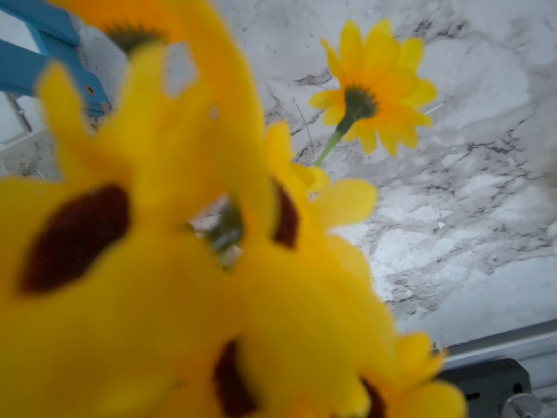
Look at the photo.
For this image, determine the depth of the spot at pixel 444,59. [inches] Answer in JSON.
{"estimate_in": 5.5}

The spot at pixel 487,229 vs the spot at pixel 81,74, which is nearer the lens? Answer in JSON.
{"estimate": "spot at pixel 81,74"}

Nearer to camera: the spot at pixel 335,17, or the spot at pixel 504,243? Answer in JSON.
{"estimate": "spot at pixel 335,17"}

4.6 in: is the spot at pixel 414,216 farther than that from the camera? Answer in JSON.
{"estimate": true}

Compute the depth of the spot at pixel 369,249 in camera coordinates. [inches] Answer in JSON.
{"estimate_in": 6.6}

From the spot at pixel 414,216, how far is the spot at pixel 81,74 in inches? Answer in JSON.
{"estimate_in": 8.8}

